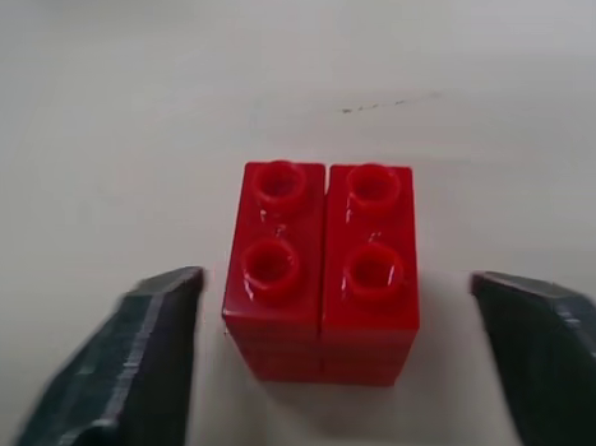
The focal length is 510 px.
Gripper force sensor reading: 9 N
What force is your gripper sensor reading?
9 N

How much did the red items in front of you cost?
I can't tell from the photo.

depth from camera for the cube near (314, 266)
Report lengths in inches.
3.5 in

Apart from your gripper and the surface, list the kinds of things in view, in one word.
Bricks

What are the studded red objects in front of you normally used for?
They are normally snapped together to build toy models.

